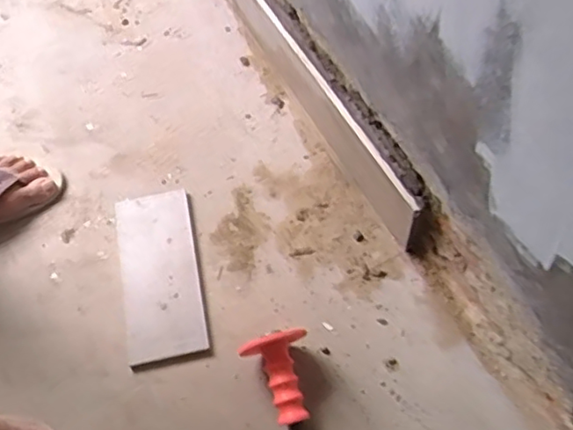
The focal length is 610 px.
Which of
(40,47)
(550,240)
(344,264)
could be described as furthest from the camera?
(40,47)

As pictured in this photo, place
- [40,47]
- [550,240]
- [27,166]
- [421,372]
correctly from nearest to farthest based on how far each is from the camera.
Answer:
[550,240], [421,372], [27,166], [40,47]

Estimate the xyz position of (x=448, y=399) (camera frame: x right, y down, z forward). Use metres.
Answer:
(0.175, 0.199, 0.661)

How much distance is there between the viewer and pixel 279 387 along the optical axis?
65.0 cm

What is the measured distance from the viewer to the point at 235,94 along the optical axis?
0.90 meters

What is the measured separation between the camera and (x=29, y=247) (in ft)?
2.64

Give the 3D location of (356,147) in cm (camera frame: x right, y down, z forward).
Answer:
(8.6, -8.4, 75.9)

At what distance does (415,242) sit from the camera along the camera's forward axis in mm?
756

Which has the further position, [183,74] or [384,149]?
[183,74]

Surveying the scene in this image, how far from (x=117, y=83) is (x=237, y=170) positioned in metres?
0.25

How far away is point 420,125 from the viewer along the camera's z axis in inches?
22.14

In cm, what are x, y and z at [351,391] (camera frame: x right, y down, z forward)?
(7.3, 19.7, 68.3)

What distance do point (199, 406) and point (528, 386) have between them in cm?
35.7

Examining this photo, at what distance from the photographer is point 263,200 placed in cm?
81.4

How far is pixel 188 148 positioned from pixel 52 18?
1.215 feet

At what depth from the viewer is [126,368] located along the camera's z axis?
27.82 inches

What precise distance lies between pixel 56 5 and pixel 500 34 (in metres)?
0.85

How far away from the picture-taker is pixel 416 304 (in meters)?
0.72

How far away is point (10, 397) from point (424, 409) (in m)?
0.46

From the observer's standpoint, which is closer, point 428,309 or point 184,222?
point 428,309

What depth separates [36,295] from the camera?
0.76 meters

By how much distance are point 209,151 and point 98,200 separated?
0.537 ft

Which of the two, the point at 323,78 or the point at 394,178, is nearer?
the point at 394,178
